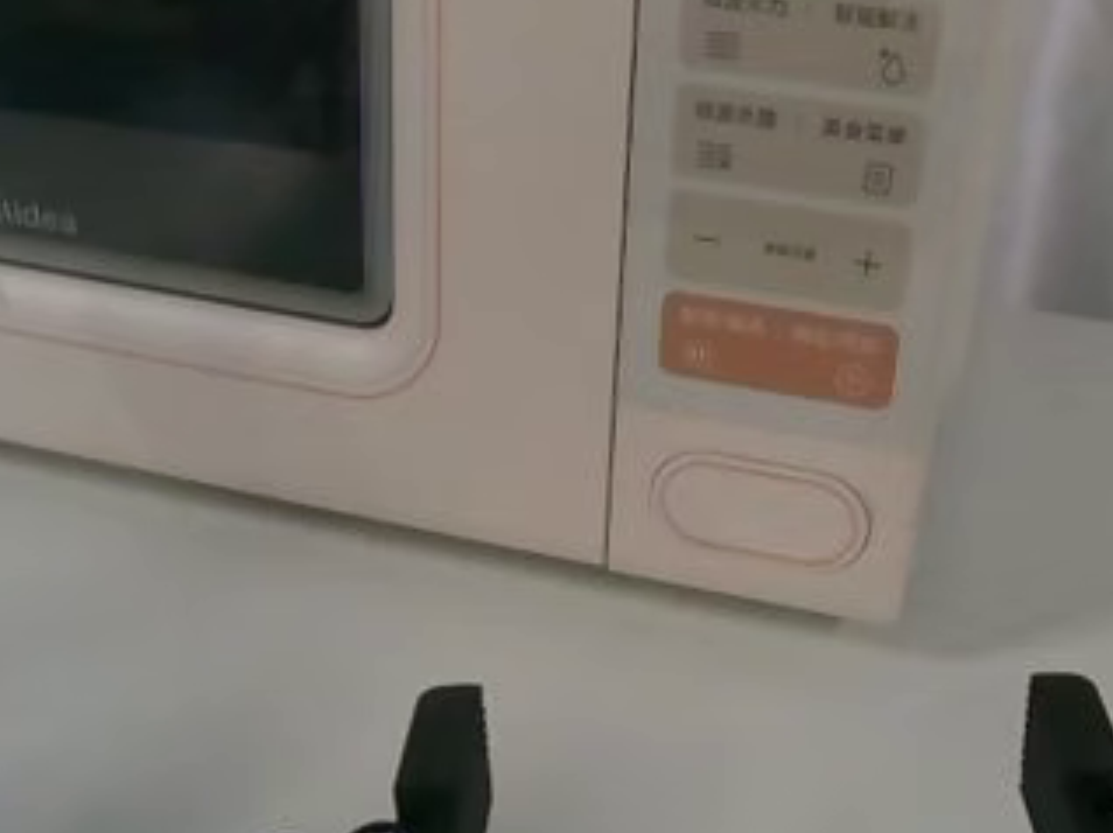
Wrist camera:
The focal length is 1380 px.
- What size is the large cream oval push button along its longest edge? [centimetres]
- 6 cm
- Let me know the depth of the large cream oval push button.
A) 70 cm
B) 137 cm
C) 36 cm
- C
